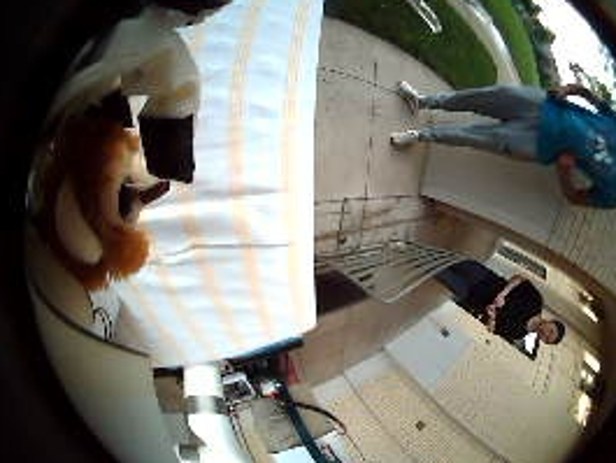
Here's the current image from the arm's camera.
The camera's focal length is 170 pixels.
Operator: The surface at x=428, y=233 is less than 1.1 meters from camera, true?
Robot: no
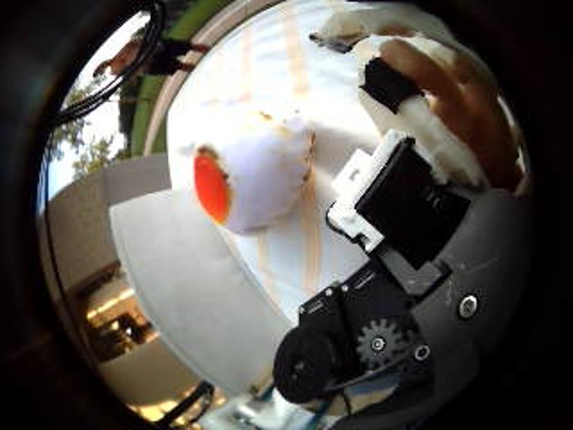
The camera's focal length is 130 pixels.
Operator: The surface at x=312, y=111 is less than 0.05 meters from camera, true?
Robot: no
